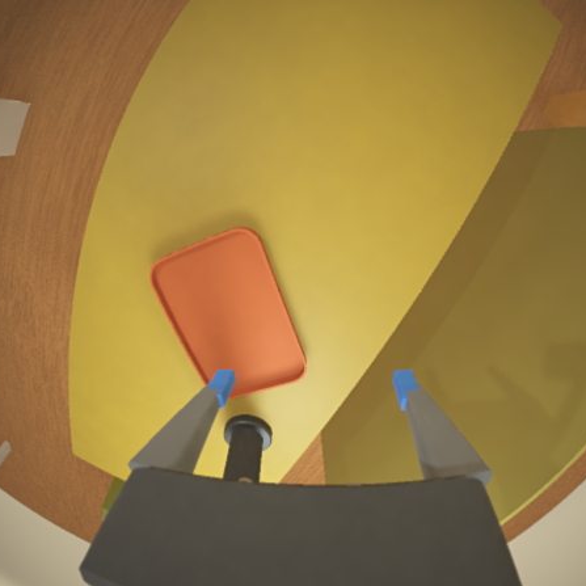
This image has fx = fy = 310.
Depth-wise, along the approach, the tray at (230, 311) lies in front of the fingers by 0.25m.
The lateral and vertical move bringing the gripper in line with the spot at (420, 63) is 0.13m right and 0.29m up.
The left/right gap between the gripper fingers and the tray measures 0.13m left.
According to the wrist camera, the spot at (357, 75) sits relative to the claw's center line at 0.26m up.
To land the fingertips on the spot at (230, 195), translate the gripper 0.12m left, 0.10m up and 0.25m forward.
